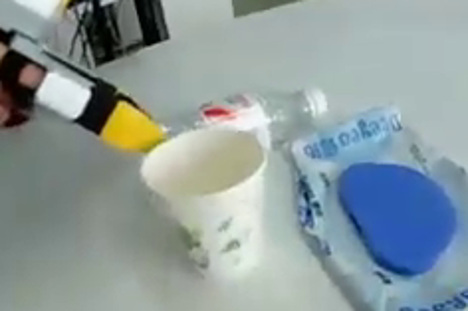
longest extent of the paper cup at (205, 175) (cm): 9.2
grip width for the paper cup at (205, 175) (cm): 5.6
the bottle at (276, 115) depth (from camera) (cm): 34.6
distance camera to the paper cup at (205, 175) (cm): 26.6
